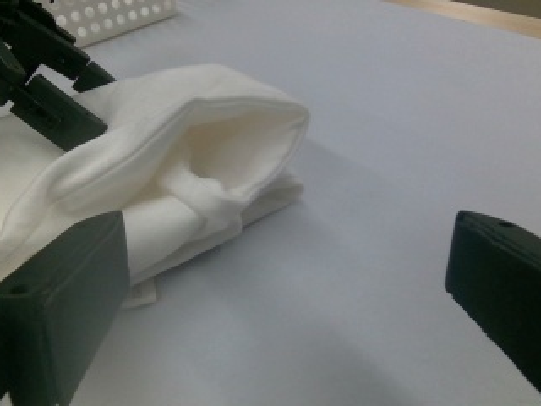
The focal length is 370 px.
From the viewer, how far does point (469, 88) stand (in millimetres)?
265

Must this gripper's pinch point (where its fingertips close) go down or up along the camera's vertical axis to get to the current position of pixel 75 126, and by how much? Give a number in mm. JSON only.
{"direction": "up", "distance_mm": 43}

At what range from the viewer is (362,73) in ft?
0.956

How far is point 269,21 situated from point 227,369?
0.349 m

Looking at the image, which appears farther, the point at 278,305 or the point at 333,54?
the point at 333,54

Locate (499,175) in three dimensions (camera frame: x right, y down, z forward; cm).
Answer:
(12.5, -1.5, 20.5)

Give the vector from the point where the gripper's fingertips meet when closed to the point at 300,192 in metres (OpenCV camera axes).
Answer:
(0.012, -0.012, 0.093)

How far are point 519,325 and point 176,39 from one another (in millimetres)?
379

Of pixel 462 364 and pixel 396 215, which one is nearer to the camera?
pixel 462 364

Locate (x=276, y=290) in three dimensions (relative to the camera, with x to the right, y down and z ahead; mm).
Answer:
(2, 39, 166)

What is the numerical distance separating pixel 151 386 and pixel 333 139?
0.562 feet

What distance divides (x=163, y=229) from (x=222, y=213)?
2.7 cm

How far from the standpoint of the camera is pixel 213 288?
0.555 feet

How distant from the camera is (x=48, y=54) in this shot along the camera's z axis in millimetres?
225

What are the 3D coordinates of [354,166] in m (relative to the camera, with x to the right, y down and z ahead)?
(0.049, -0.021, 0.218)

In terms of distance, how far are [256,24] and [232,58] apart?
0.076m

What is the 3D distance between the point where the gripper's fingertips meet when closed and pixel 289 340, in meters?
0.063

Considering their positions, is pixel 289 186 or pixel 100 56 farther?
pixel 100 56

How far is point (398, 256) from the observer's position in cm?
17.4

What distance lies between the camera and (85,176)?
12.4 cm

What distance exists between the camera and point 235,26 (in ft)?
1.246

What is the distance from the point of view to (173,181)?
0.150m

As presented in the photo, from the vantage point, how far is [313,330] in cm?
15.2

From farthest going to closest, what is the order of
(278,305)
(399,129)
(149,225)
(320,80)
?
(320,80), (399,129), (278,305), (149,225)

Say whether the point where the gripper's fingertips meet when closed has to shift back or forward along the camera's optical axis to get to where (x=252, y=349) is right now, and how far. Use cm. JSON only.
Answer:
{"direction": "forward", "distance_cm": 3.6}

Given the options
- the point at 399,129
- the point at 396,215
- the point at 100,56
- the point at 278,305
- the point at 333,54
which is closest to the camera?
the point at 278,305

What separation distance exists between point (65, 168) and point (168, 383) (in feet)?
0.295
